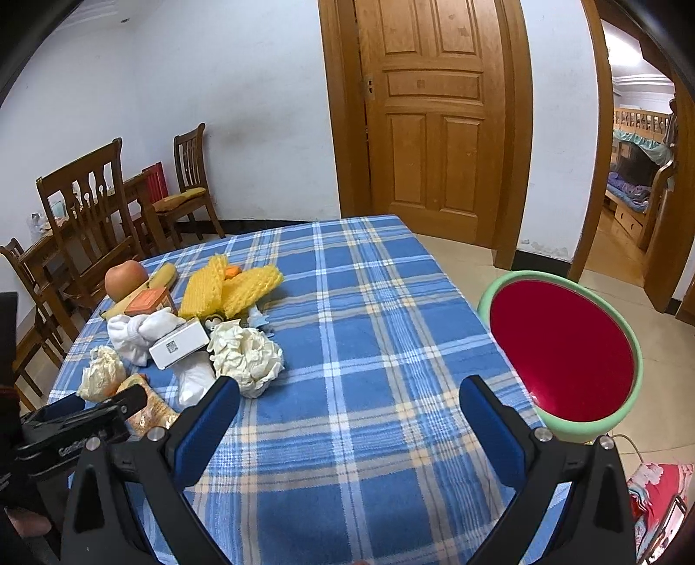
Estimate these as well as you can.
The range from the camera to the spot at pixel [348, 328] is 243 mm.
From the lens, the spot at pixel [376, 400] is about 183 mm away.
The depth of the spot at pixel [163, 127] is 1411 mm.
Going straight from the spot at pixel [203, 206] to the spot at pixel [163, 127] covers 848 mm.
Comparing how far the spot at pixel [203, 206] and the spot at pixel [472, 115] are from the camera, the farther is the spot at pixel [203, 206].
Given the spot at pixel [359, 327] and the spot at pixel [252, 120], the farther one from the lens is the spot at pixel [252, 120].
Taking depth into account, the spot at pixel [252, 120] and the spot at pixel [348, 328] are 1609 mm apart.
